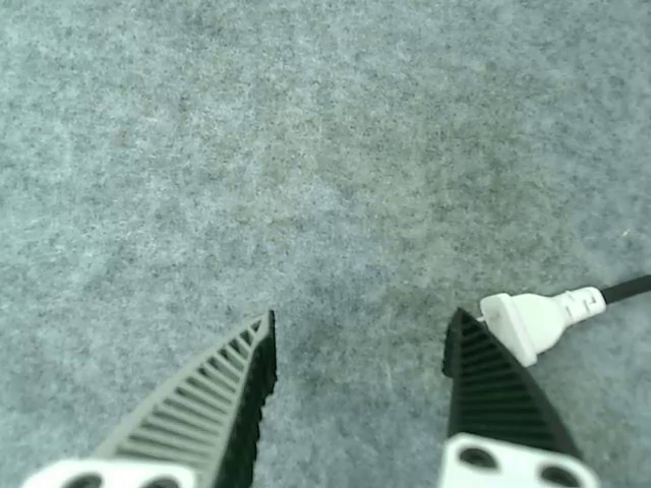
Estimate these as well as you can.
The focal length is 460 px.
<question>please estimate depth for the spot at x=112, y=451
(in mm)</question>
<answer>The depth is 77 millimetres.</answer>
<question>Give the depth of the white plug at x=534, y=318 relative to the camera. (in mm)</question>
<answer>Depth: 147 millimetres.</answer>
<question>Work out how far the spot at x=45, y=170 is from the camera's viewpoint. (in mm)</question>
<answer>The depth is 165 millimetres.</answer>
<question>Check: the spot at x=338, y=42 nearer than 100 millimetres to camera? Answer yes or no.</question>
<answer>no</answer>
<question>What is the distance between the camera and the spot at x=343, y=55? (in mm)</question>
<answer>Estimated at 182 millimetres.</answer>
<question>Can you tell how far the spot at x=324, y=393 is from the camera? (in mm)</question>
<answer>It's roughly 152 millimetres from the lens.</answer>
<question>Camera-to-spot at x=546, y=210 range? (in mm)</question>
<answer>Depth: 172 millimetres.</answer>
